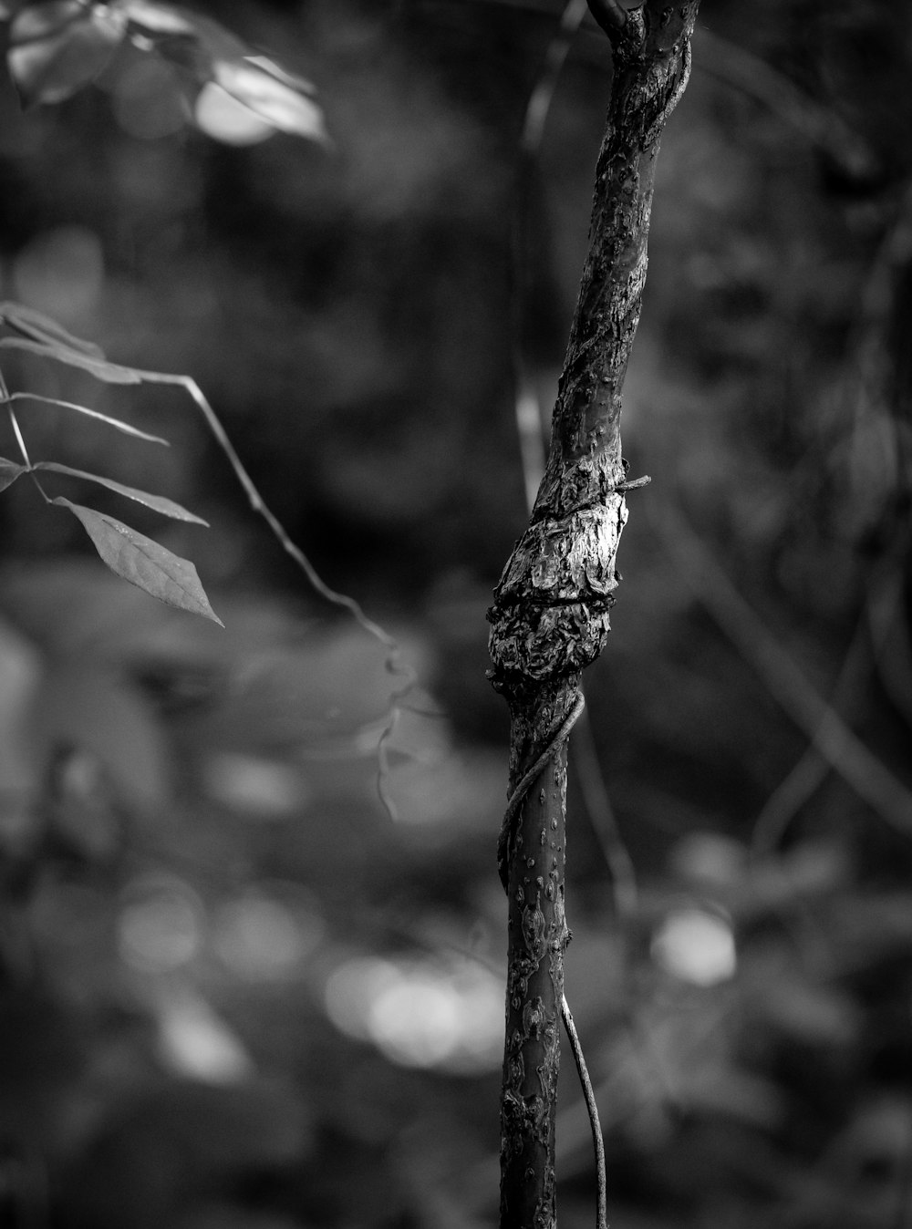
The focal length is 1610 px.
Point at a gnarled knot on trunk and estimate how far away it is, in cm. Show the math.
Pixel: (557, 595)
Endpoints: (510, 688), (614, 491)
Size in the image = sqrt((614 - 510)**2 + (688 - 491)**2) = 223 px
True size ~ 8.1 cm
Depth = focal length * true size / size in the image = 1610 * 8.1 / 223 = 58.5 cm
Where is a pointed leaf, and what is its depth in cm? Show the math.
Pixel: (127, 491)
Endpoints: (36, 461), (208, 522)
Size in the image = sqrt((208 - 36)**2 + (522 - 461)**2) = 182 px
True size ~ 7.3 cm
Depth = focal length * true size / size in the image = 1610 * 7.3 / 182 = 64.6 cm
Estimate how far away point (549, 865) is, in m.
0.585
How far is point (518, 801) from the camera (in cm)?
58.6
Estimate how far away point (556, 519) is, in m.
0.591
